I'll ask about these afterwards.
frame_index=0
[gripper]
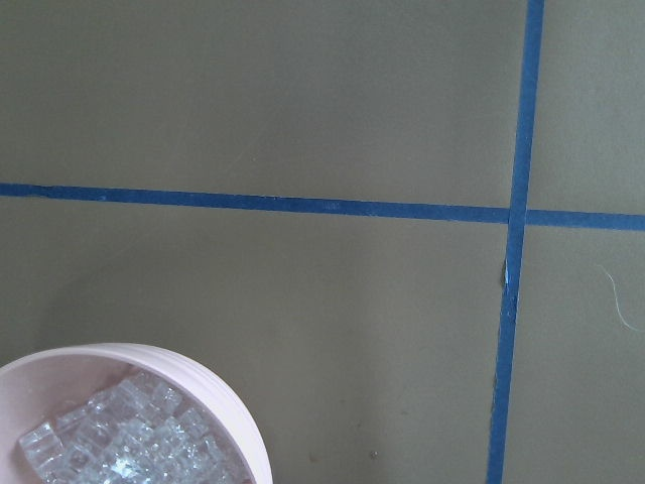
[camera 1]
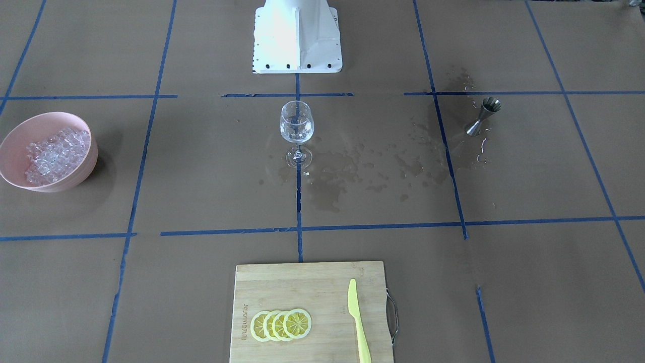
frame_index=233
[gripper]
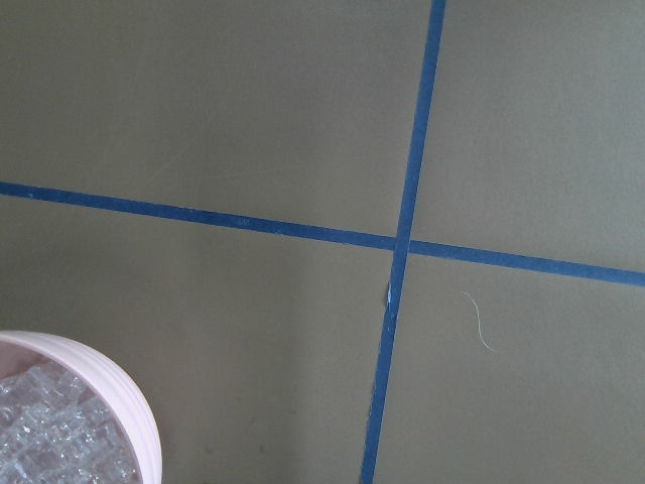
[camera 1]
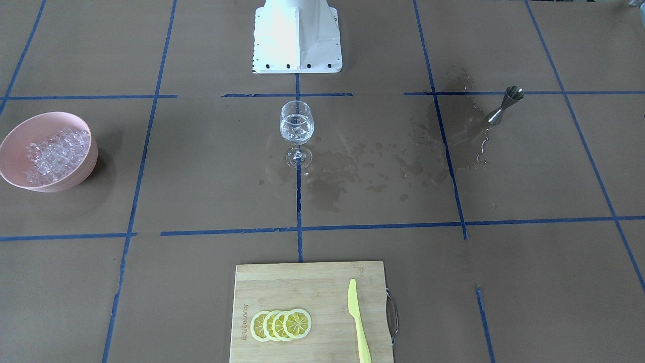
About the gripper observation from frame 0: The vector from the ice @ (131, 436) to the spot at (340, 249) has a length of 18 cm.
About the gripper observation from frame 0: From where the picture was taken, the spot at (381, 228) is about 32 cm away.
